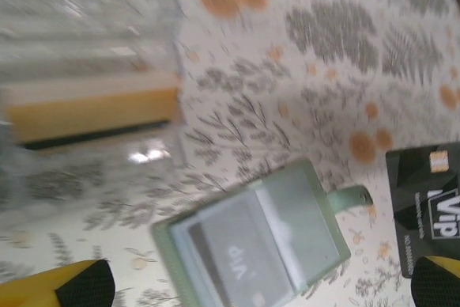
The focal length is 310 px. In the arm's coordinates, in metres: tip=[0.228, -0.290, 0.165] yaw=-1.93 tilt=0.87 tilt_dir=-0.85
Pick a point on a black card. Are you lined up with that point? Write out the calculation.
Black card: at (441, 207)
Going straight down, the gripper lands at: (160, 262)
Error right in the image ~ 0.127 m
Error up in the image ~ 0.028 m
Image right, in the arm's axes = (cos(yaw), sin(yaw)) = (cos(-1.93), sin(-1.93)) = (-0.352, -0.936)
Image up, in the arm's axes = (-sin(yaw), cos(yaw)) = (0.936, -0.352)
Move = error right * image right + error up * image up = 0.127 * (-0.352, -0.936) + 0.028 * (0.936, -0.352) = (-0.018, -0.129) m
New position = tip + move = (0.228, -0.290) + (-0.018, -0.129) = (0.210, -0.419) m
Length of the move = sqrt((-0.018)**2 + (-0.129)**2) = 0.130 m
Lined up (within 0.02 m)? 0.130 >= 0.02, so no
